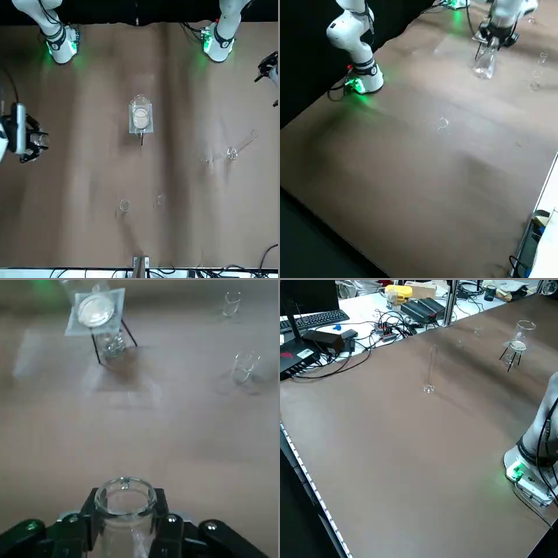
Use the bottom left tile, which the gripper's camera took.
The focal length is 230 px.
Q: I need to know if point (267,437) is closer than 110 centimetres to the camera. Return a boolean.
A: True
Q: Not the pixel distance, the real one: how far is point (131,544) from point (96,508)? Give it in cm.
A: 2.8 centimetres
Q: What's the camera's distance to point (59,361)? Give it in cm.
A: 64.4 centimetres
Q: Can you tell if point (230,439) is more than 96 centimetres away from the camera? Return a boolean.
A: False
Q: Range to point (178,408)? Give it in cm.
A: 53.1 centimetres
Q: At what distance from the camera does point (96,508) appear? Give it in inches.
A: 4.8 inches
